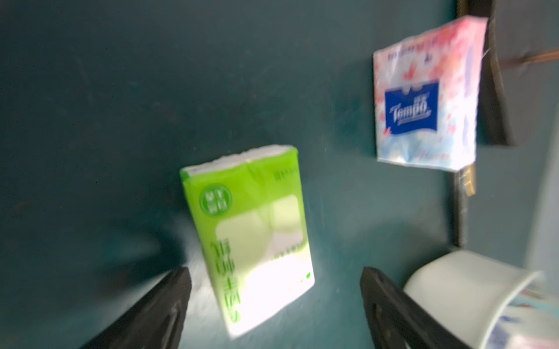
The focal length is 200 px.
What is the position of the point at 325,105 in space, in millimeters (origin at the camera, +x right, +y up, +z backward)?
(31, 40, -128)

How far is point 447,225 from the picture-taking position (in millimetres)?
231

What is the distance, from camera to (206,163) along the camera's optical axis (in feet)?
0.329

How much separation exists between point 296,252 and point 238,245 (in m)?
0.030

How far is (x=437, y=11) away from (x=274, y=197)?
212mm

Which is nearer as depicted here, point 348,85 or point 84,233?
point 84,233

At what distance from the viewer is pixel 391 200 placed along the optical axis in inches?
6.88

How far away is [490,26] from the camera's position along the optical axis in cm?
17.1

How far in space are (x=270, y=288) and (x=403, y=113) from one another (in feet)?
0.415

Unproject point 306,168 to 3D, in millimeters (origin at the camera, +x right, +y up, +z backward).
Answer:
(19, 1, -129)

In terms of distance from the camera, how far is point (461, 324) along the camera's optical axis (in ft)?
0.502

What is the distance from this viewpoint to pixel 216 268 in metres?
0.079

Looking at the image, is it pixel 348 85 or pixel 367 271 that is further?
pixel 348 85

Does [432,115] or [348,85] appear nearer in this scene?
[432,115]

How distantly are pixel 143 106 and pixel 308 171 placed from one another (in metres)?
0.095

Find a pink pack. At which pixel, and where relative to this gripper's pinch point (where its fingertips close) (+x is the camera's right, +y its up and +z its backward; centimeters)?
(424, 102), offset (8.6, 8.8, -1.9)

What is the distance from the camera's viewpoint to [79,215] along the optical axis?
81 millimetres

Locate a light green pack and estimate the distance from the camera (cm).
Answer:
(251,236), 8.2 cm

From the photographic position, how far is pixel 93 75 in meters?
0.077
